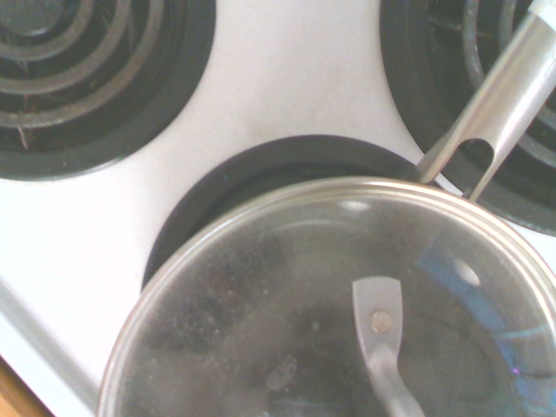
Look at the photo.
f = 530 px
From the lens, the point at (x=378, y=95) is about 29.3 centimeters away.
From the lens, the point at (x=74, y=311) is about 27.3 centimeters away.
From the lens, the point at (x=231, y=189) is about 27.3 centimeters away.
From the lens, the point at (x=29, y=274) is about 27.2 centimeters away.
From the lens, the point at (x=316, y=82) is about 29.2 centimeters away.
